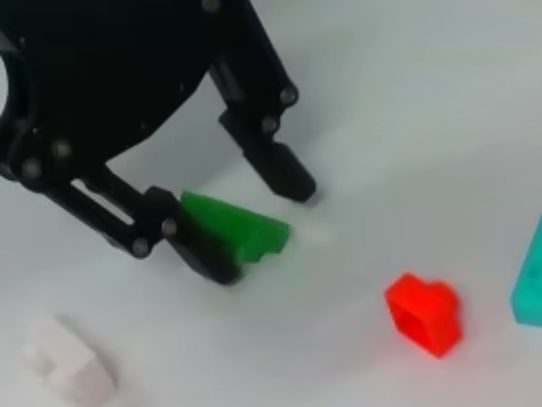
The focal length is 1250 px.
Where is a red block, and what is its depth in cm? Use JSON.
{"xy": [424, 306], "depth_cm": 32.3}
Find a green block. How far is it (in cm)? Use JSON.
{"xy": [250, 233], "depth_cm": 37.4}
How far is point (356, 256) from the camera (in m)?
0.364
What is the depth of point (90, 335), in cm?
37.9
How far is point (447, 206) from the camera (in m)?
0.366
